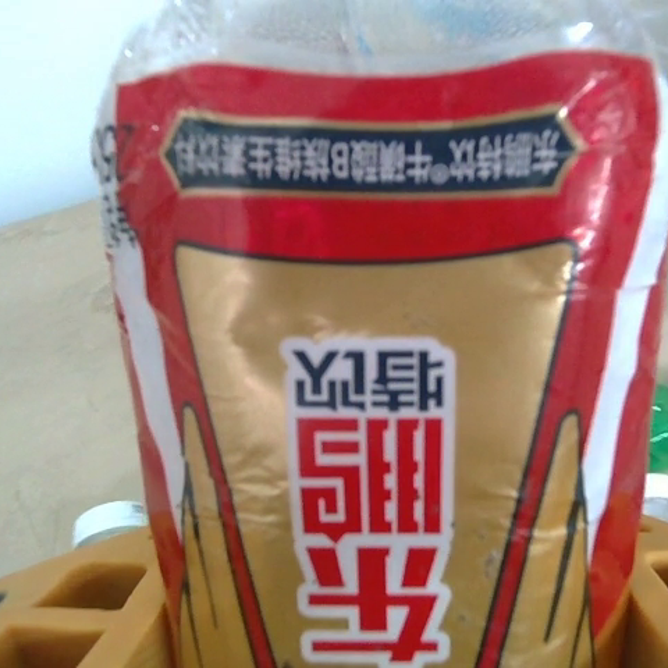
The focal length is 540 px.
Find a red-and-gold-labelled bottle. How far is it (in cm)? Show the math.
Pixel: (386, 348)
Edges: (124, 334), (657, 334)
Size in the image = 657 - 124 = 533 px
True size: about 5.6 cm
Distance from the camera = focal length * true size / size in the image = 540 * 5.6 / 533 = 5.7 cm
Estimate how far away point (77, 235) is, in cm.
51.7
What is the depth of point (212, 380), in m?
0.054
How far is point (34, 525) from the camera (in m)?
0.349
